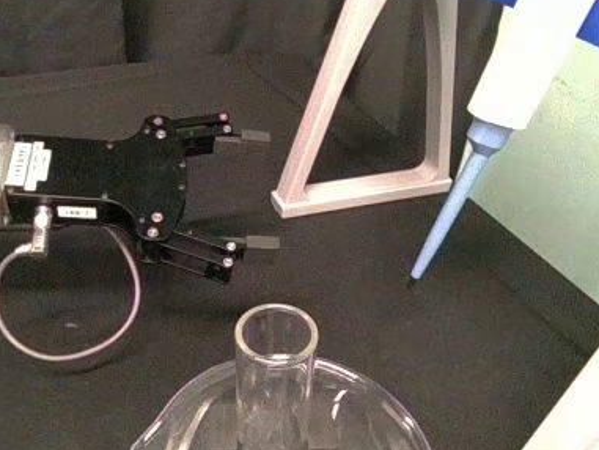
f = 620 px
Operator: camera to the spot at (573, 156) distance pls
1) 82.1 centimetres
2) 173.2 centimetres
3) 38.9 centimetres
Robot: 1) 82.1 centimetres
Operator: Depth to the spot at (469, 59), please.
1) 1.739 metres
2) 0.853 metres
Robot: 2) 0.853 metres
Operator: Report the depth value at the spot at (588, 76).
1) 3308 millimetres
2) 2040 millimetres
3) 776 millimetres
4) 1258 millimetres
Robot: 3) 776 millimetres
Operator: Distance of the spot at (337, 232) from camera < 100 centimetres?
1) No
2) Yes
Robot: 2) Yes
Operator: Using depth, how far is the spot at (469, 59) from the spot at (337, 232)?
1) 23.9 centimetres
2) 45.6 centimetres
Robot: 2) 45.6 centimetres
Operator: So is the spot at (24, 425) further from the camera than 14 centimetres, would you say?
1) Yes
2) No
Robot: 1) Yes
